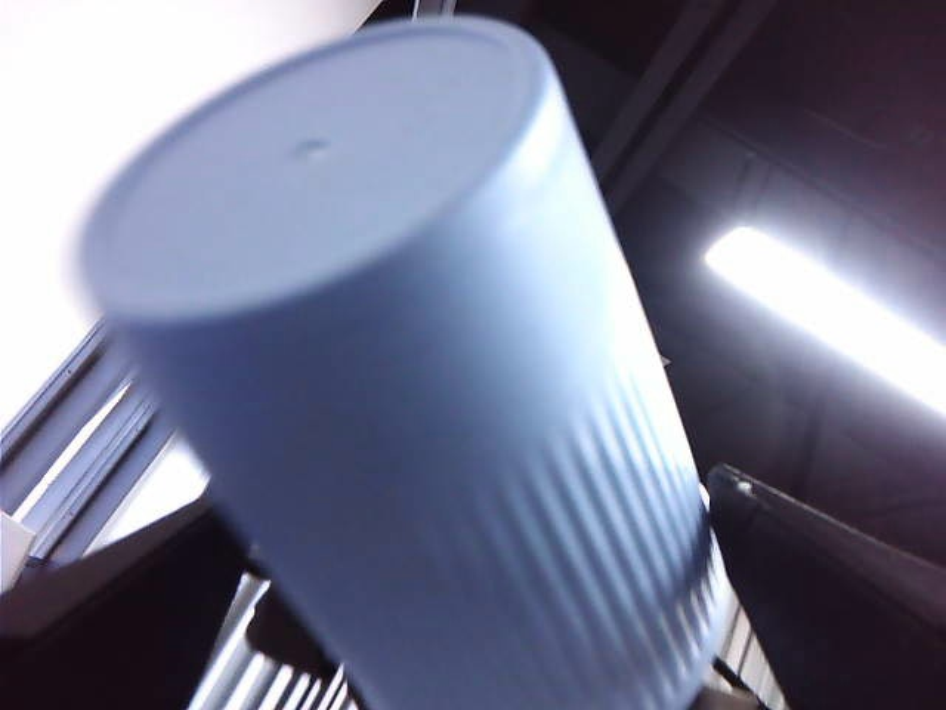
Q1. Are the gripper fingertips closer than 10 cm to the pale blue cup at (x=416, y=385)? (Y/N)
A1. Y

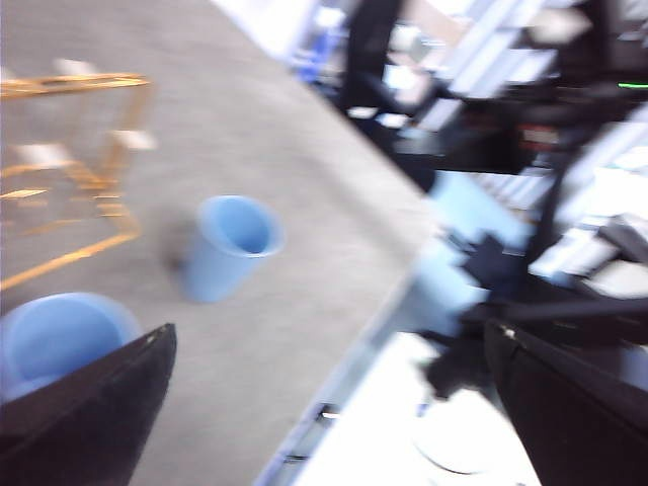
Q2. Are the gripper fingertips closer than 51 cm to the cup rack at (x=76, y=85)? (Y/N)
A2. Y

